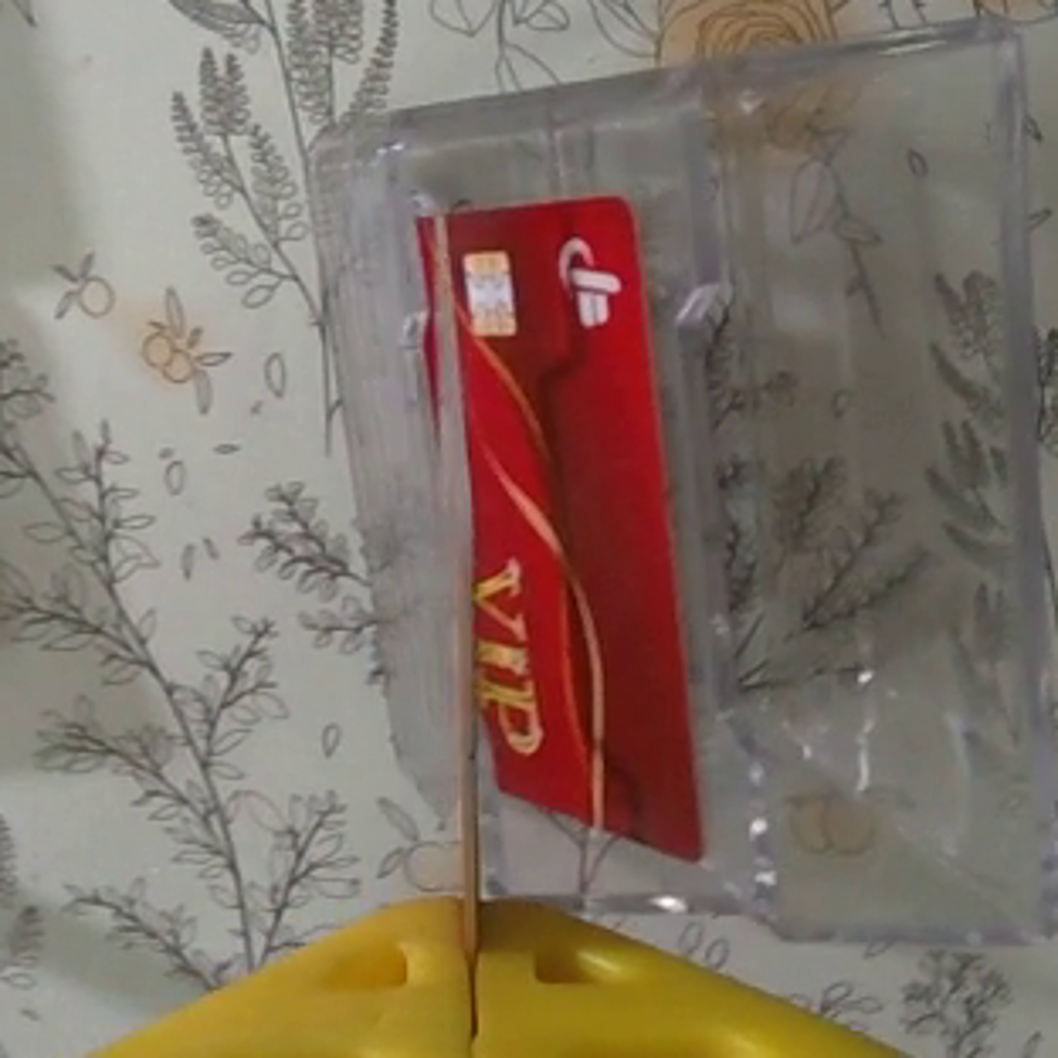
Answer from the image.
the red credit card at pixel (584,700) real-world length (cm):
8.4
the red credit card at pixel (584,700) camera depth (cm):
17.8
